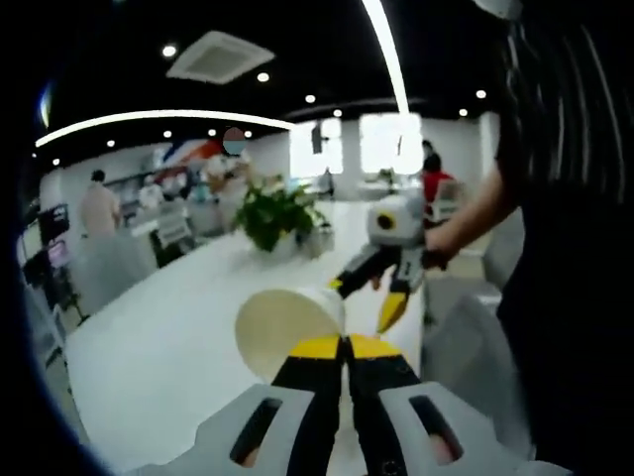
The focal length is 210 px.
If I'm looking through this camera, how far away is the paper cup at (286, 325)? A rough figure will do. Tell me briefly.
About 0.1 metres.

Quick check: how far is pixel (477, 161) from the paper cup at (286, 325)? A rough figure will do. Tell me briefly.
5.8 metres or so.

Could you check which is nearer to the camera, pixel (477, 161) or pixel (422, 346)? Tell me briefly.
Pixel (422, 346) is closer to the camera.

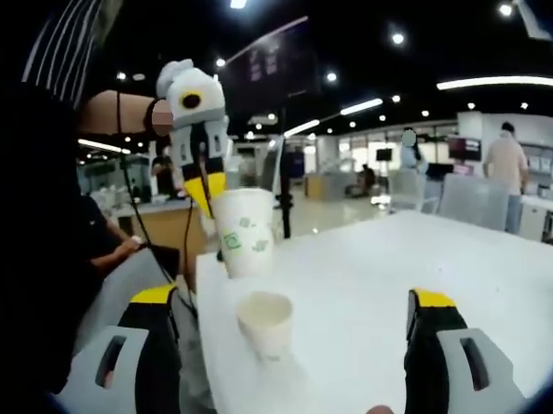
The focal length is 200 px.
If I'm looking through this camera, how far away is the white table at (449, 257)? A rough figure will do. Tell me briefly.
About 0.4 metres.

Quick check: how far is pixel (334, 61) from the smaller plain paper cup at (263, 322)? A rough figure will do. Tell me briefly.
3.7 metres or so.

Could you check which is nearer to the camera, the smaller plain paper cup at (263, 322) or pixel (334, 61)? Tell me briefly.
The smaller plain paper cup at (263, 322) is closer to the camera.

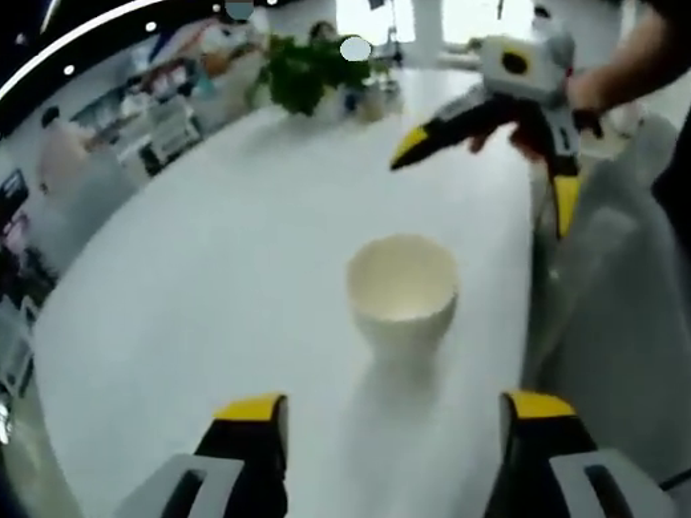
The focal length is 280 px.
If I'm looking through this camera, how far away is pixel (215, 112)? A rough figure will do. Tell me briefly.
About 2.5 metres.

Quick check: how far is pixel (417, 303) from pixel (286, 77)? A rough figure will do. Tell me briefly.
0.7 metres or so.

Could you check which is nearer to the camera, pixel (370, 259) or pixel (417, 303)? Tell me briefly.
Pixel (417, 303) is closer to the camera.

